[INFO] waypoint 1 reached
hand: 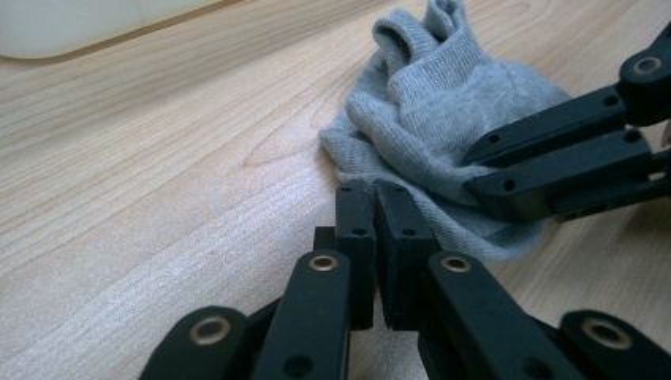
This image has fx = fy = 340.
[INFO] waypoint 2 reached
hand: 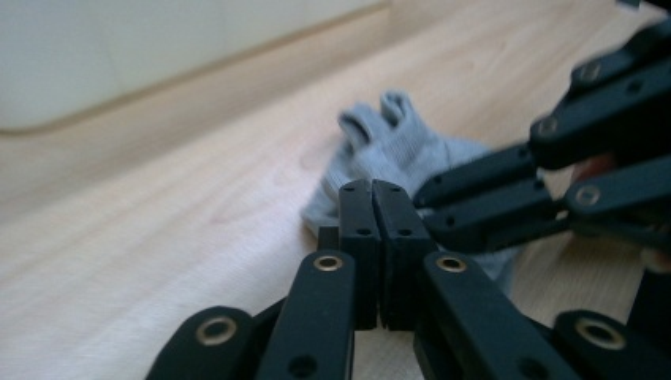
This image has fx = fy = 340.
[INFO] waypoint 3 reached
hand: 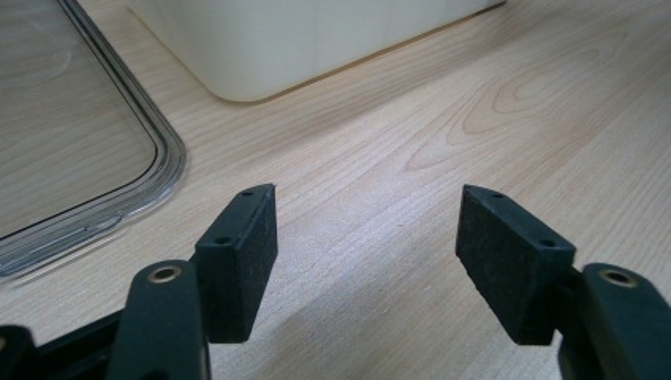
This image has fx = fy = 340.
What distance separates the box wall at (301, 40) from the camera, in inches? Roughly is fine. Approx. 7 inches
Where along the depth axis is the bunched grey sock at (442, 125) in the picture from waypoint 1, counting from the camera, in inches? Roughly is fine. Approx. 4 inches
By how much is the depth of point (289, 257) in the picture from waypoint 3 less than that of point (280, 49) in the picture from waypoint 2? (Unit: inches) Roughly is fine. 3 inches
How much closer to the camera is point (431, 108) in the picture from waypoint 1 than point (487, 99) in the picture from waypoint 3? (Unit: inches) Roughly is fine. 4 inches
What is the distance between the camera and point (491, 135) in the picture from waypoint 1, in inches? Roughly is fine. Approx. 4 inches
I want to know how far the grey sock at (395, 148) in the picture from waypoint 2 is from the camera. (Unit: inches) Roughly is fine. Approx. 6 inches
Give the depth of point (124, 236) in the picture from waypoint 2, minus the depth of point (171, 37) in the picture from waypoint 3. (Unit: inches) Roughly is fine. -3 inches
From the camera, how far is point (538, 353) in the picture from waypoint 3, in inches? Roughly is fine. Approx. 4 inches
